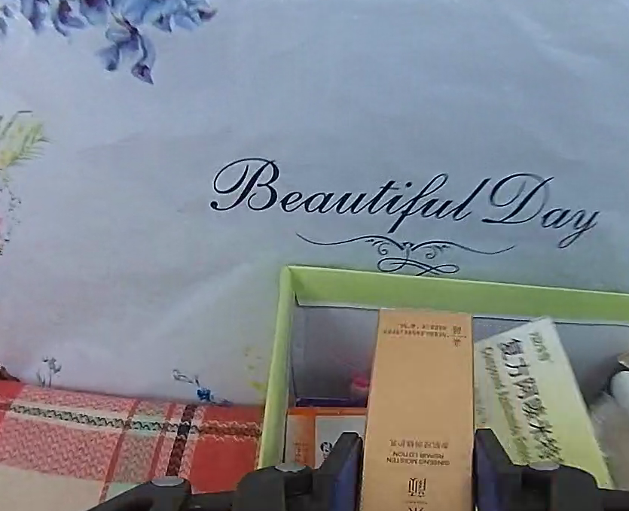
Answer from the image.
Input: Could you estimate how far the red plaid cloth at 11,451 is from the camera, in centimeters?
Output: 26.6 centimeters.
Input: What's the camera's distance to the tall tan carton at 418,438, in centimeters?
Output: 13.5 centimeters.
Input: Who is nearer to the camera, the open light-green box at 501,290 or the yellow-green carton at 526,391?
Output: The yellow-green carton.
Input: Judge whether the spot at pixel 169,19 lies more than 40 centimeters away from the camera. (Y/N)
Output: N.
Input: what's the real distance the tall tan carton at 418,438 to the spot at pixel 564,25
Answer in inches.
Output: 6.5 inches.
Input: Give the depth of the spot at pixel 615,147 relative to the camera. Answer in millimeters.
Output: 216 millimeters.
